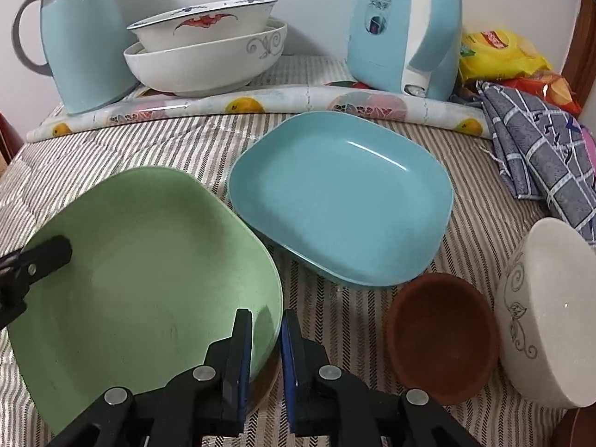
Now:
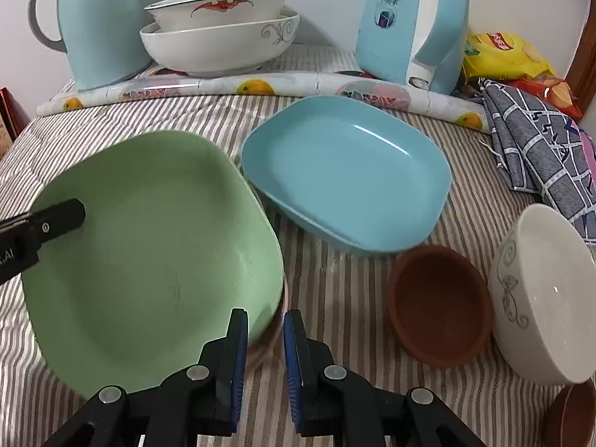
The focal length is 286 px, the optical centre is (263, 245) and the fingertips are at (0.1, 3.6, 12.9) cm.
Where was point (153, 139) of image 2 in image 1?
[138, 174]
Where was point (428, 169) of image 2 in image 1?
[428, 185]
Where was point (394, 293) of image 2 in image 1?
[393, 329]
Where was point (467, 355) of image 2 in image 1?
[473, 387]
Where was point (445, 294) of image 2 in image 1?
[449, 324]
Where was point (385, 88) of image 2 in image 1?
[380, 98]
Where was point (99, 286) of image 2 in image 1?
[89, 329]
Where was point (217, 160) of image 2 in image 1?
[202, 195]
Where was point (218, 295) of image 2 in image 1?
[216, 328]
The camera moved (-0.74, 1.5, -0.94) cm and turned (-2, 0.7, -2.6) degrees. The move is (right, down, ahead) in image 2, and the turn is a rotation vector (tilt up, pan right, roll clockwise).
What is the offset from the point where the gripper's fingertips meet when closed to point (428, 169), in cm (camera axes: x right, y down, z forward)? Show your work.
In image 1: (428, 185)
Lens distortion: too large to triangulate
Estimated depth ≈ 19.5 cm
Right of the camera ≈ 13.1 cm
Down from the camera ≈ -6.1 cm
From the fingertips = (right, down, depth) - fingertips = (13.1, -6.1, 19.5) - (0.1, 3.6, 12.9) = (13.0, -9.7, 6.6) cm
Between the fingers? no
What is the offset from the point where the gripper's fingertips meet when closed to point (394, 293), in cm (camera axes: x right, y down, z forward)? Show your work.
In image 1: (393, 329)
Lens distortion: too large to triangulate
Estimated depth ≈ 13.4 cm
Right of the camera ≈ 6.6 cm
Down from the camera ≈ 2.5 cm
From the fingertips = (right, down, depth) - fingertips = (6.6, 2.5, 13.4) - (0.1, 3.6, 12.9) = (6.5, -1.1, 0.5) cm
Between the fingers? no
